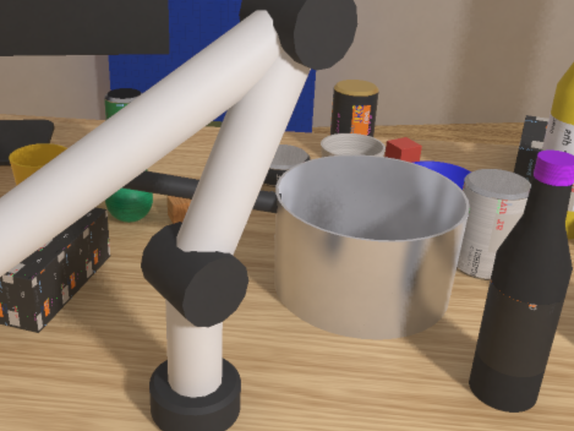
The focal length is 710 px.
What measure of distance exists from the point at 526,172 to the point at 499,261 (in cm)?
47.8

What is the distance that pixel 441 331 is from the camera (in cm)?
73.5

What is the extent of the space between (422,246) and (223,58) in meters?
0.287

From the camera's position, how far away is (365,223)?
871mm

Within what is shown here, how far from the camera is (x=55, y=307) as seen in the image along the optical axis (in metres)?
0.718

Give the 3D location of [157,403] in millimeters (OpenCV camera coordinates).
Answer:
(-106, 154, 579)

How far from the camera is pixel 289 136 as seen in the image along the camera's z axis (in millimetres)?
1180

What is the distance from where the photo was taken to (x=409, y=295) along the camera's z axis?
0.697m

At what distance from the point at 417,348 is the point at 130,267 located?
0.331 metres

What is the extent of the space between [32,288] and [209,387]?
0.212 metres

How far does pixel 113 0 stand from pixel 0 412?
2.099 ft

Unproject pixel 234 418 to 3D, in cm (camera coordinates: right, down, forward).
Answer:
(-4.4, 17.0, 59.8)

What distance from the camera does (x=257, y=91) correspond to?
502 millimetres

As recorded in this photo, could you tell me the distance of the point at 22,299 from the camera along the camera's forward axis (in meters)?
0.678

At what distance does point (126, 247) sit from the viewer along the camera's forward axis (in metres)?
0.844

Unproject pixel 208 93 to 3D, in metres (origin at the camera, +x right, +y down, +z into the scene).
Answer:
(-0.054, -0.085, 0.487)

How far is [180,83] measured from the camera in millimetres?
486
